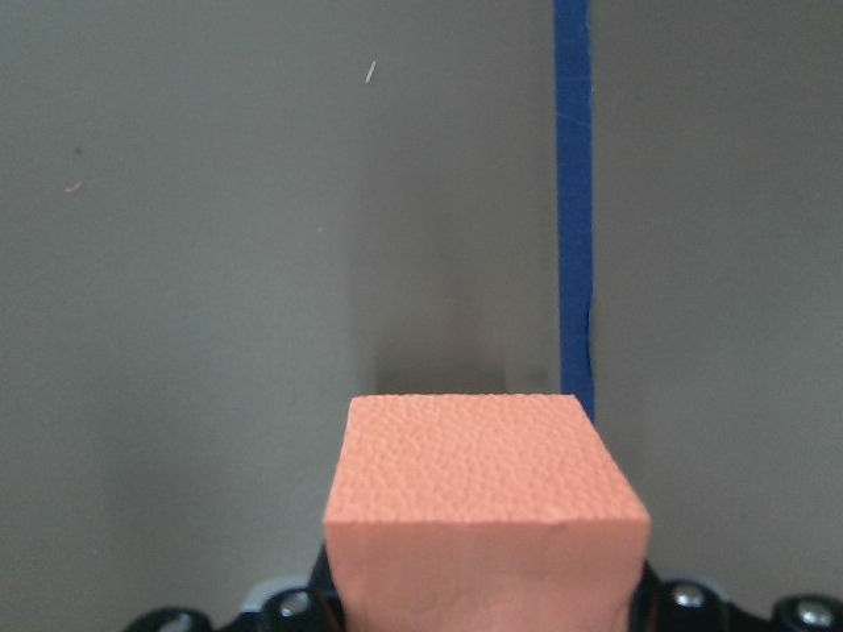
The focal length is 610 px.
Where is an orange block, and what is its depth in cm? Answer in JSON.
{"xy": [484, 512], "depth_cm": 11.5}
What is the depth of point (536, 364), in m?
0.18
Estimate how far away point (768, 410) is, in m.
0.18
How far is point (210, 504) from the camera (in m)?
0.19
